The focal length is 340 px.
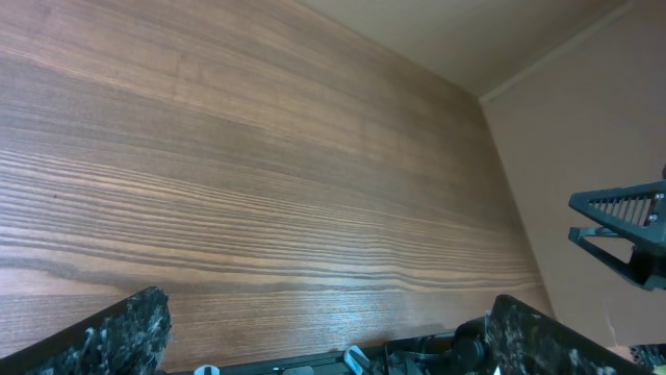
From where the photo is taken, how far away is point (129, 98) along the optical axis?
0.46 metres

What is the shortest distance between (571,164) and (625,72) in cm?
24.8

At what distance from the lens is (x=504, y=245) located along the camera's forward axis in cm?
86.4

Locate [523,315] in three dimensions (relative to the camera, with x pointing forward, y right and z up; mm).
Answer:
(80, 46, -30)

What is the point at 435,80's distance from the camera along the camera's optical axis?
101.5 cm

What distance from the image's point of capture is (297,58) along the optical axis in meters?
0.69

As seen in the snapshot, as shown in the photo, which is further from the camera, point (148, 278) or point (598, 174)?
point (598, 174)

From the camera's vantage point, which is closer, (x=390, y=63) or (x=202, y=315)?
(x=202, y=315)

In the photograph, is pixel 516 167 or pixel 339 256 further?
pixel 516 167

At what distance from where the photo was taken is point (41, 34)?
16.74 inches

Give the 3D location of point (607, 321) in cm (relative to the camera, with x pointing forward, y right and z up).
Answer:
(78.8, 64.6, -31.3)

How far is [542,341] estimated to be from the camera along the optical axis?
0.07m

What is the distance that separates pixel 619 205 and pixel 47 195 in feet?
1.89

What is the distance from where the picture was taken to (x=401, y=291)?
60.1 centimetres

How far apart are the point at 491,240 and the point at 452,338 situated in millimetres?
399

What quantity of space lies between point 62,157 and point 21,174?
0.134 ft

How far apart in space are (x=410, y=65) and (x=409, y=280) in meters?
0.63

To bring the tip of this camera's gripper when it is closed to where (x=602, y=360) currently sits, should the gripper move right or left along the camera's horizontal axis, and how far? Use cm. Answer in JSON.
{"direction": "right", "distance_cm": 4.9}

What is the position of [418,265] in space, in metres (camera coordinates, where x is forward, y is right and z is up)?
(0.653, 0.165, -0.148)

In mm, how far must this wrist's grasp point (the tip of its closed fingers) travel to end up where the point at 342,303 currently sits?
451

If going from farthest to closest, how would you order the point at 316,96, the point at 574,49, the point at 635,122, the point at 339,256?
1. the point at 574,49
2. the point at 635,122
3. the point at 316,96
4. the point at 339,256

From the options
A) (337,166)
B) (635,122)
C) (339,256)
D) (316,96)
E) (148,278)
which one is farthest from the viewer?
(635,122)

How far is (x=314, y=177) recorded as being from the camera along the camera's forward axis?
592mm

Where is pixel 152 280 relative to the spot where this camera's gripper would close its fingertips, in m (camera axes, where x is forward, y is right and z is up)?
(0.293, -0.209, -0.073)

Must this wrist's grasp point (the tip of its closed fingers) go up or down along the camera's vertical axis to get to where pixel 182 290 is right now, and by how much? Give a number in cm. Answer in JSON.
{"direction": "down", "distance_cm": 8.8}

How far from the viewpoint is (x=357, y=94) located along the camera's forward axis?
2.498ft

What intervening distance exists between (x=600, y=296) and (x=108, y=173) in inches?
40.87
